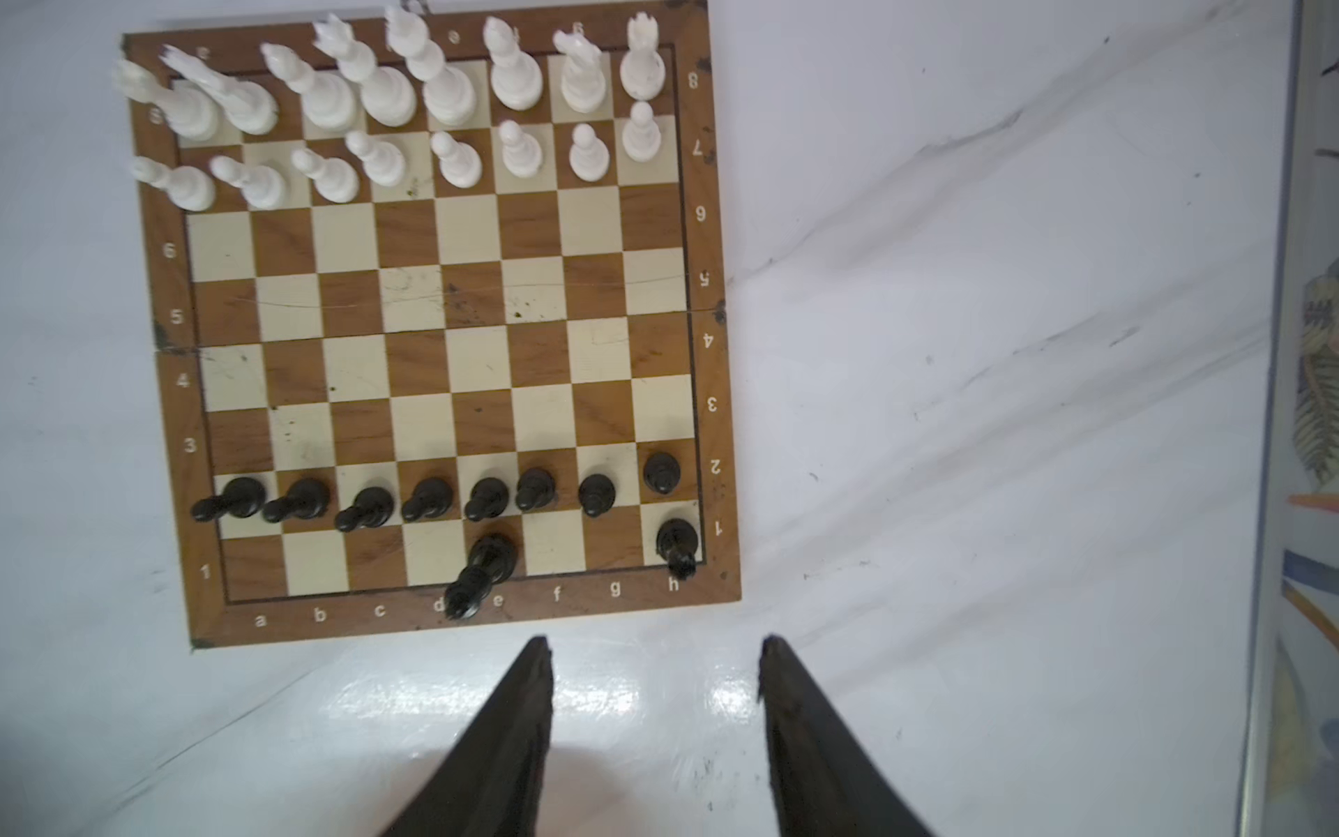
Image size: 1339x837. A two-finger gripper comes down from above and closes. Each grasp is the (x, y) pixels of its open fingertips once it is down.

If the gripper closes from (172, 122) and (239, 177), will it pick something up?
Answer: No

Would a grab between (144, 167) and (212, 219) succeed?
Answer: Yes

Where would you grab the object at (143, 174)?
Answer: [[153, 204], [214, 185]]

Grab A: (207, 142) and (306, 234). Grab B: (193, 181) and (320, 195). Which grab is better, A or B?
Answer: A

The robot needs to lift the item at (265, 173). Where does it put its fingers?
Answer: [[225, 230], [296, 139]]

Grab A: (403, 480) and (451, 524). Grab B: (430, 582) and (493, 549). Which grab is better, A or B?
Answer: A

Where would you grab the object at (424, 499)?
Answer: [[423, 531], [436, 474]]

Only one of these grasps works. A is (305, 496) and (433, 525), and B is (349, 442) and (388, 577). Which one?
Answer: B

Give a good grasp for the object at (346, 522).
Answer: [[345, 473], [395, 541]]

